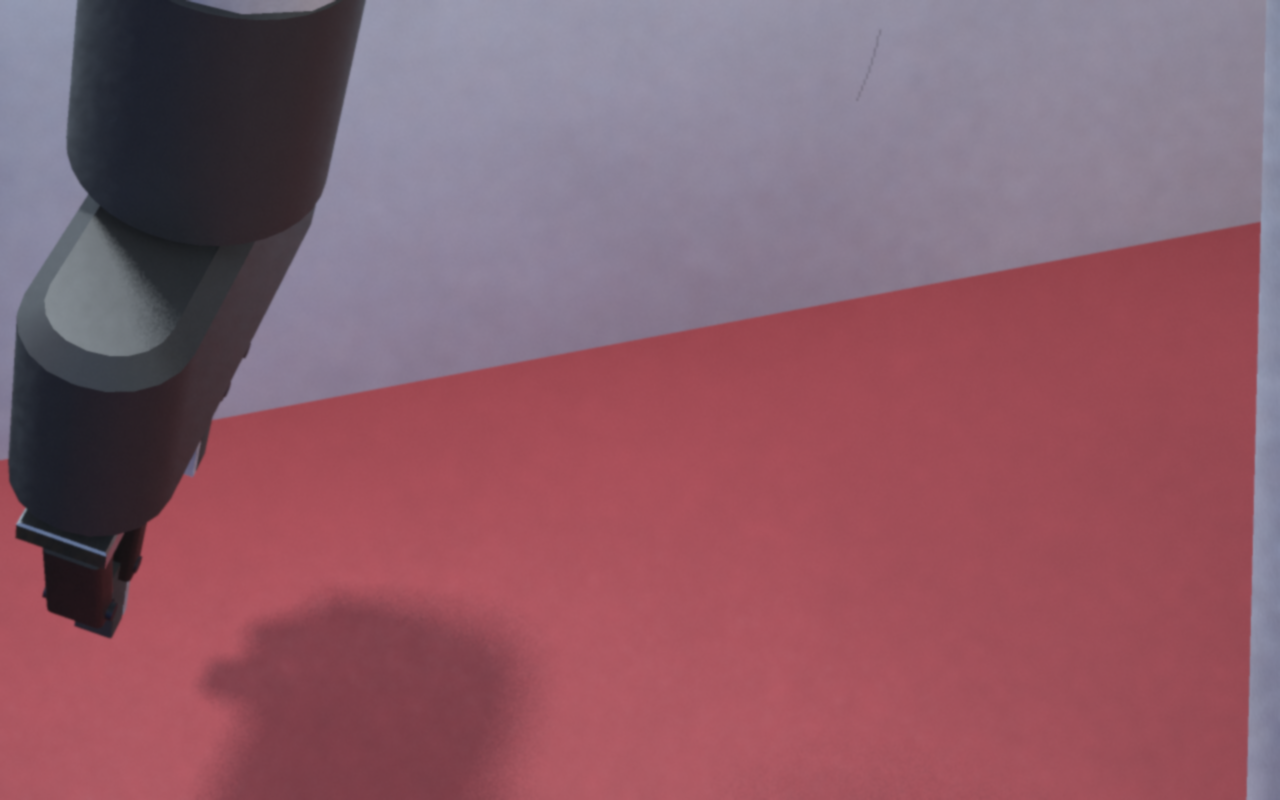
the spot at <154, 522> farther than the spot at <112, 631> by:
147 mm
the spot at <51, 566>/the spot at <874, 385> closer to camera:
the spot at <51, 566>
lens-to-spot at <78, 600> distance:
458 mm
